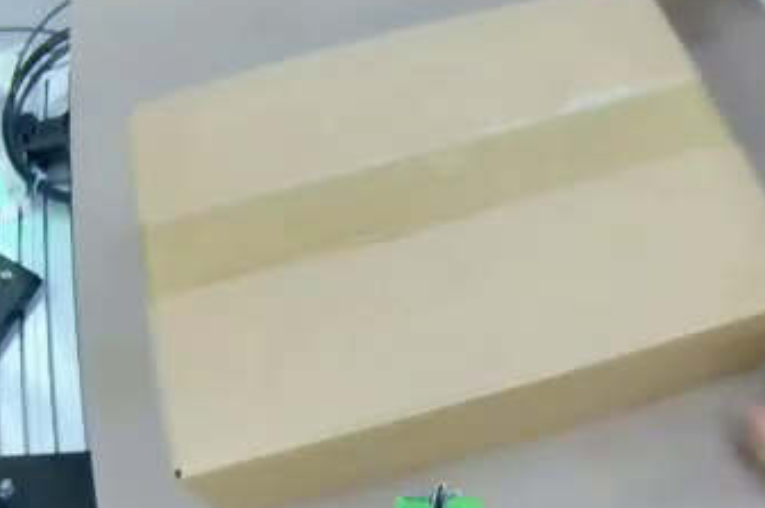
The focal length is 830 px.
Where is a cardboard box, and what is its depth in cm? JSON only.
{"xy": [450, 239], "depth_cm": 43.2}
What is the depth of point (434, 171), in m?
0.452
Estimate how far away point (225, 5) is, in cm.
67.6
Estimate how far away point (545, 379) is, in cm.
39.7
